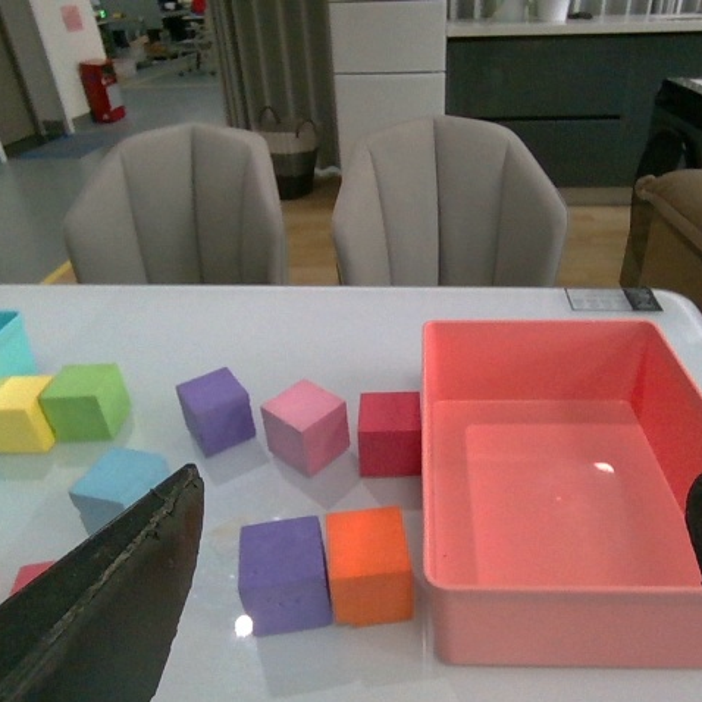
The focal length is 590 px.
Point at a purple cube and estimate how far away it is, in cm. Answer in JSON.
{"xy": [282, 574], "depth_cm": 41.8}
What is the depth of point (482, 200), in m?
1.10
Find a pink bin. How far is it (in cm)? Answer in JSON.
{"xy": [573, 633], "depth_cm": 38.7}
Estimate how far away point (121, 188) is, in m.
1.19
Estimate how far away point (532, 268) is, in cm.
109.7
